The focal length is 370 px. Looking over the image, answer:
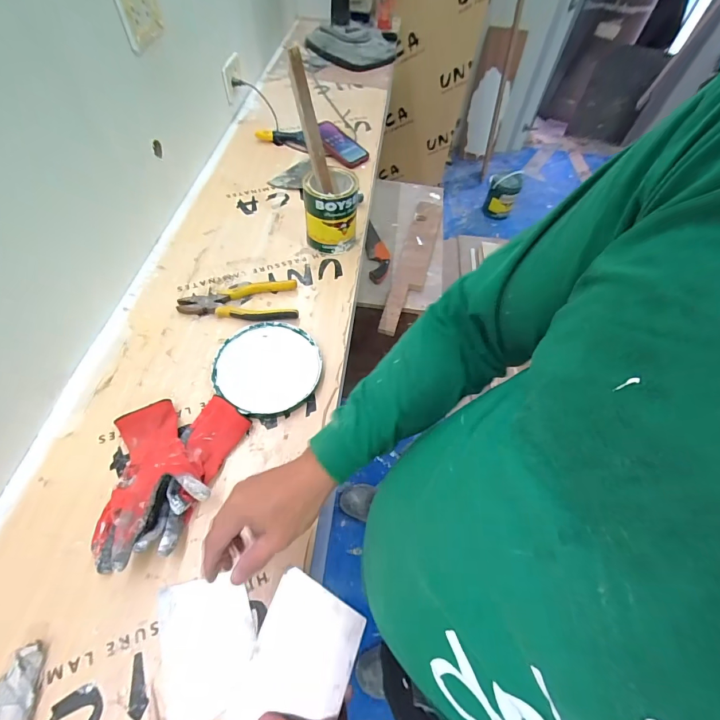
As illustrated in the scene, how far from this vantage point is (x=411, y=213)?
128.1 centimetres

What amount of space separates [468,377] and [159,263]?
0.647 meters

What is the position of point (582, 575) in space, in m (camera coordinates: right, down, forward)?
(0.107, 0.103, 0.177)

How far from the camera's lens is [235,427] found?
53.2cm

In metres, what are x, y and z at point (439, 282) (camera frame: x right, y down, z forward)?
(0.237, -0.232, 1.099)

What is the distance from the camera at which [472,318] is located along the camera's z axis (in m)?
0.341

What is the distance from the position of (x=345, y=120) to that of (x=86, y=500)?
1.133 metres

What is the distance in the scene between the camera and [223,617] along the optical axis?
0.432 metres

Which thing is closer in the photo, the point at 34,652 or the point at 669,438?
the point at 669,438

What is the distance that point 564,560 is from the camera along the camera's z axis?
0.612ft

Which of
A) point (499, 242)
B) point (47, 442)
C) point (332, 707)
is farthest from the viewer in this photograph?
point (499, 242)

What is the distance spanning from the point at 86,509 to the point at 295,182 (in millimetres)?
777

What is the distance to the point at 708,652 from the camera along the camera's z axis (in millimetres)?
128

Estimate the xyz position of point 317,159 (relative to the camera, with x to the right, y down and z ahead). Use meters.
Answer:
(-0.078, -0.371, 0.682)

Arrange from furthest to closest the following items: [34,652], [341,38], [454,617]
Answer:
[341,38]
[34,652]
[454,617]

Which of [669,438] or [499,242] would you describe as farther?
[499,242]

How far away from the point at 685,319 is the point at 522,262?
15.3cm

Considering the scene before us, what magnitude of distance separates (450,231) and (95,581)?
230.0 cm

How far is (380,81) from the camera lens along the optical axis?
128.3 cm

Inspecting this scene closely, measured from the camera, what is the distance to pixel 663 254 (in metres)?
0.176

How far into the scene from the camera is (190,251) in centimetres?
74.4

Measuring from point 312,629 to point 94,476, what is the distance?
0.362m
